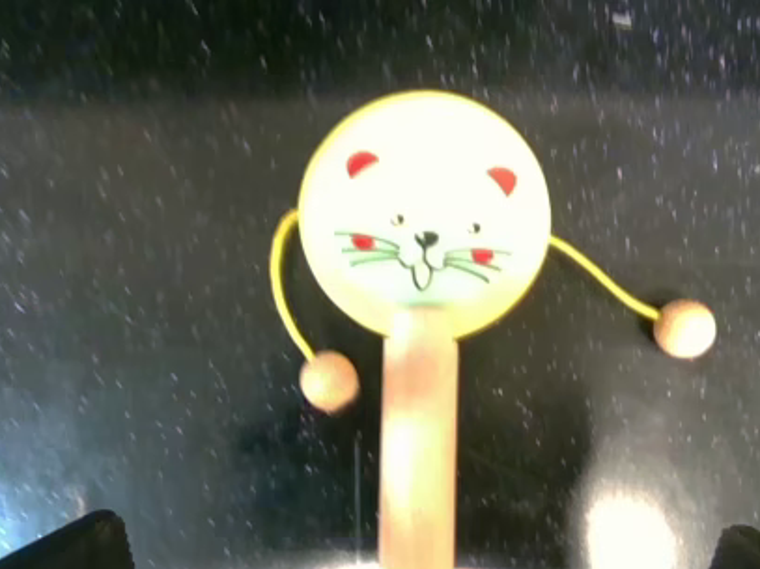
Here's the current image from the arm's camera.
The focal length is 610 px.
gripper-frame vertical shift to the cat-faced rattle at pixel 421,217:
up 3.8 centimeters
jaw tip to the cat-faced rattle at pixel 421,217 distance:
6.0 centimeters
